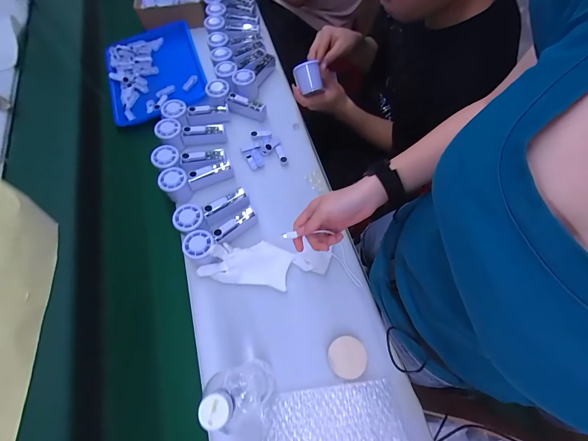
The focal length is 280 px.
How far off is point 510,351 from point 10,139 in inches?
43.10

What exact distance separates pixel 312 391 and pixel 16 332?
41.2cm

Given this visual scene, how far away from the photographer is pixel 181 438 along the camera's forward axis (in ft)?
2.158

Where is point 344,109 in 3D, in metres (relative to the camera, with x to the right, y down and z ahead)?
(0.127, -0.279, 0.695)

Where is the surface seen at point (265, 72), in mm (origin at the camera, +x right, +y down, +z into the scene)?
(-79, -406, 757)

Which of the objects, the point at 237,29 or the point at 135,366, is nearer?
the point at 135,366

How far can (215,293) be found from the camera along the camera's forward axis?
527 mm

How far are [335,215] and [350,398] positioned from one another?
0.298 meters

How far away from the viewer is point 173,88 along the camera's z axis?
739 mm

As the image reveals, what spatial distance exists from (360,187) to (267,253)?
0.250m

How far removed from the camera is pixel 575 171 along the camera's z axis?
0.508 feet

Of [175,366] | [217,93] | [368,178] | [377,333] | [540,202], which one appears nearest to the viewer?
[540,202]

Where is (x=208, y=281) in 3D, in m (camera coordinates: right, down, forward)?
(-0.164, 0.117, 0.532)

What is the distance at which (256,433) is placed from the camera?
0.430 metres

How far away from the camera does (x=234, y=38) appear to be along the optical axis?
0.776 m

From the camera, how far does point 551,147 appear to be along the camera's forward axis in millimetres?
162

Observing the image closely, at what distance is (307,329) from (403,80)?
0.611 metres

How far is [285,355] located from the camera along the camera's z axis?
18.87 inches

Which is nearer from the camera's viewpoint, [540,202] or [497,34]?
[540,202]

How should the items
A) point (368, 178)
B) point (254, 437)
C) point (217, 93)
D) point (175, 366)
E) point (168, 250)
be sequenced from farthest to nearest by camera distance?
point (168, 250), point (175, 366), point (217, 93), point (254, 437), point (368, 178)

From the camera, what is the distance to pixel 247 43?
0.762 m

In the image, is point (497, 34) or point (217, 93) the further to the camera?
point (217, 93)

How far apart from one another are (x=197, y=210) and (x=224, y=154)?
0.163 meters
